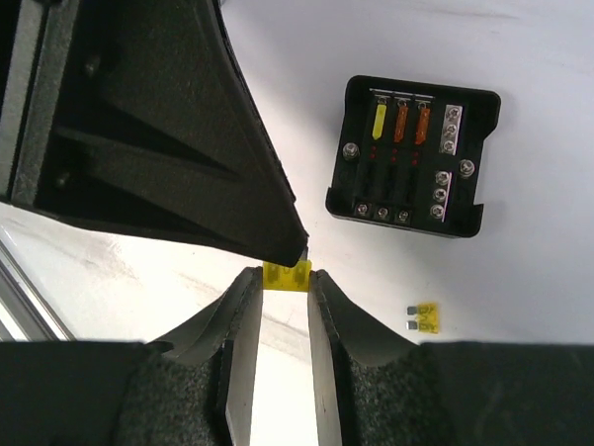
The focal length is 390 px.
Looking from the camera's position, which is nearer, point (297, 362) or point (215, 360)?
point (215, 360)

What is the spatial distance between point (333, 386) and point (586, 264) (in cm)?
24.0

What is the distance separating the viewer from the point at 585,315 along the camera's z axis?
23.4cm

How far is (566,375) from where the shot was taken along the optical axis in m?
0.032

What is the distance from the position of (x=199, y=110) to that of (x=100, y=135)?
0.080 ft

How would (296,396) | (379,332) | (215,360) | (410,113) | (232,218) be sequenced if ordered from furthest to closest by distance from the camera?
(296,396), (410,113), (232,218), (379,332), (215,360)

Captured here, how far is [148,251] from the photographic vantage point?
0.278m

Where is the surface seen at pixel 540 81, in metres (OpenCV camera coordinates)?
(0.155, -0.090, 0.248)

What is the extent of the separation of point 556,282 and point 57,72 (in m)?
0.271

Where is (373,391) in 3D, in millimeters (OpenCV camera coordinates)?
(9, 20, 47)

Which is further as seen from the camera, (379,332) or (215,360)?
(379,332)

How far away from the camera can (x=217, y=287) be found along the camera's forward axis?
0.268m

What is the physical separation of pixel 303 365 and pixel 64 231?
0.674 ft

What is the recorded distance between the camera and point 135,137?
98mm

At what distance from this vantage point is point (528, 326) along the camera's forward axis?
9.38 inches

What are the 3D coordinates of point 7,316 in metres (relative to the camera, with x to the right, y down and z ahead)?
(-0.224, 0.073, 0.294)

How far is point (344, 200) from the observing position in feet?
0.793

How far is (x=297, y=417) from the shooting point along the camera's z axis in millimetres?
254

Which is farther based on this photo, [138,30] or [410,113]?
[410,113]

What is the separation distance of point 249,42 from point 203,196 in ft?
0.679

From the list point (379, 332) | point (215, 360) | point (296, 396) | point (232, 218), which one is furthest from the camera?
point (296, 396)

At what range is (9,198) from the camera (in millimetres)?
92

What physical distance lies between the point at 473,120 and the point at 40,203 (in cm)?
22.5
